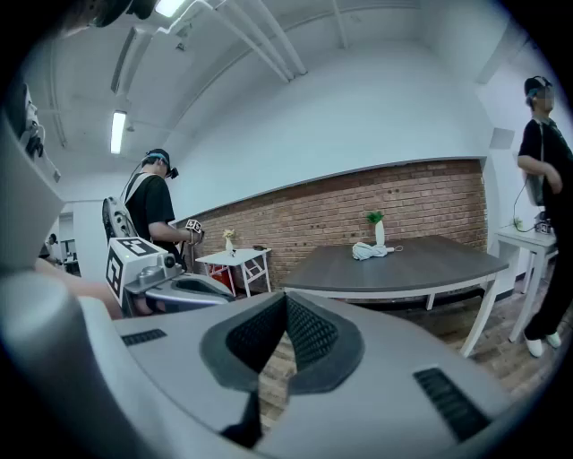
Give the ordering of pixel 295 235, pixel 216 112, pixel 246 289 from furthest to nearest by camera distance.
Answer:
1. pixel 216 112
2. pixel 295 235
3. pixel 246 289

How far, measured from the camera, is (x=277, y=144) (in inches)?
52.45

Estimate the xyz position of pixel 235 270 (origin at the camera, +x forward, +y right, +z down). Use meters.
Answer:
(1.995, -0.799, 0.686)

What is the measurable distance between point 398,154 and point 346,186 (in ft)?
1.782

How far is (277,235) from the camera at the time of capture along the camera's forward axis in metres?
1.599

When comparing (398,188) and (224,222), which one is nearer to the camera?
(398,188)

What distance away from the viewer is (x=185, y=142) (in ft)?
7.542

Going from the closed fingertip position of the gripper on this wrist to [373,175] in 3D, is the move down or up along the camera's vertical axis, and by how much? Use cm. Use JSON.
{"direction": "up", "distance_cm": 52.6}

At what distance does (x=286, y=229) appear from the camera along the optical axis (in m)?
1.542

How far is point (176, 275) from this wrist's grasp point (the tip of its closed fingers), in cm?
18.0

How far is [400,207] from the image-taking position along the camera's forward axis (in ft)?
3.255

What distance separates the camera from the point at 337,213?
49.79 inches

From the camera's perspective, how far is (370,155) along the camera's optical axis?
0.958m

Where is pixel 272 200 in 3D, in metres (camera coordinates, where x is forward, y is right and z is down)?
(1.585, -0.168, -0.314)

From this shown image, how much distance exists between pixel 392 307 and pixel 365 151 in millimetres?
1541

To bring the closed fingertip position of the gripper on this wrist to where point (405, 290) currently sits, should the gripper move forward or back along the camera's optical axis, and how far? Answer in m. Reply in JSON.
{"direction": "forward", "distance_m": 0.306}

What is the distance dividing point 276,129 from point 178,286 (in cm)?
165.6

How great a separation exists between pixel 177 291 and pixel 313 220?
4.360ft

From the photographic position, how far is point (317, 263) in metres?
0.897

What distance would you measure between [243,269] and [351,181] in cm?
134.5

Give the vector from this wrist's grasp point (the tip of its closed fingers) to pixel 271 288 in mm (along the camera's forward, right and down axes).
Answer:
(1613, -195, 776)

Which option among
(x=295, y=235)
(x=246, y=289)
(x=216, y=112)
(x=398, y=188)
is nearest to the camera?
(x=398, y=188)

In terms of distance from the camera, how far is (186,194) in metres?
2.339

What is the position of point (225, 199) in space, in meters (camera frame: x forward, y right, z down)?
(1.783, -0.866, -0.383)

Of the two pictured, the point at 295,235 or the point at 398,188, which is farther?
the point at 295,235

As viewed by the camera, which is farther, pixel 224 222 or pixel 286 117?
pixel 224 222

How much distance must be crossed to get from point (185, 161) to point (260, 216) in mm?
2289
